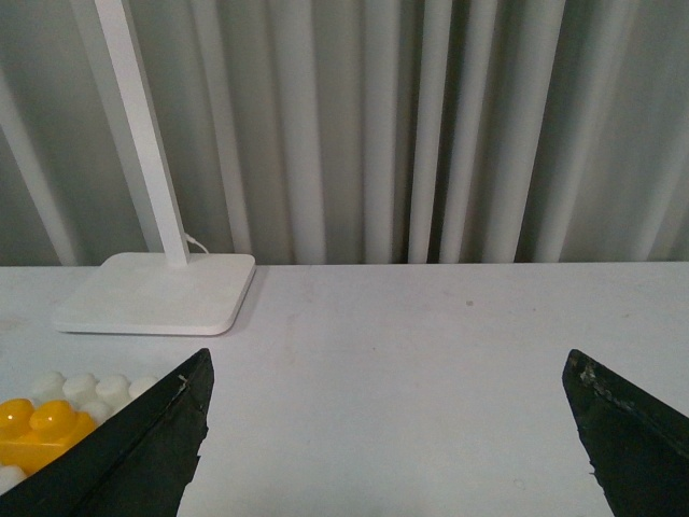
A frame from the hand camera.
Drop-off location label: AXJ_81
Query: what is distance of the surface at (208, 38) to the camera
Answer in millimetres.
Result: Approximately 485 mm.
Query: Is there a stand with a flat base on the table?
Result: Yes, there is.
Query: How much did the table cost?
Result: Can't tell from the photo.
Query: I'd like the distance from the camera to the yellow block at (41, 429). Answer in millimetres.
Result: Approximately 298 mm.
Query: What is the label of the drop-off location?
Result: The drop-off location label is AXJ_81.
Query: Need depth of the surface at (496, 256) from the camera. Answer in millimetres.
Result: Approximately 595 mm.
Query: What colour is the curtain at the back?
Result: The curtain is grey.
